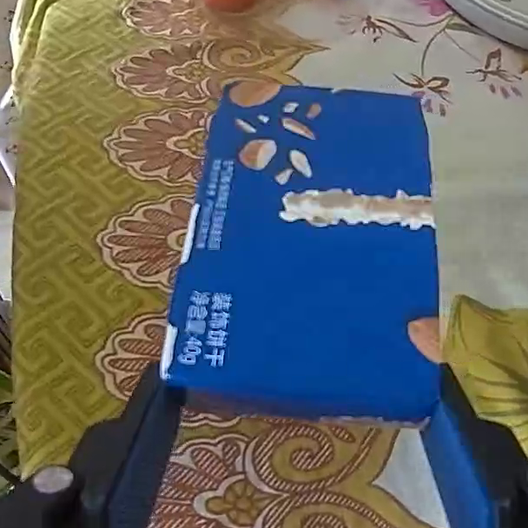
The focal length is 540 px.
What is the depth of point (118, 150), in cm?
26.5
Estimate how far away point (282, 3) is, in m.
0.357
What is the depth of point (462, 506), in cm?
7.9
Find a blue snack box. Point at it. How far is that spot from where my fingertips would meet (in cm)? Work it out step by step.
Where the fingertips would meet: pixel (295, 381), depth ≈ 13.1 cm
Blue snack box: pixel (307, 265), depth ≈ 11.5 cm
Ahead = object depth - fingertip depth = 11.5 - 13.1 = -1.6 cm
Right of the fingertips ≈ 0.3 cm
Down from the fingertips ≈ -3.0 cm
Distance = √(ahead² + right² + down²) = √((-1.6)² + 0.3² + (-3.0)²) = 3.4 cm
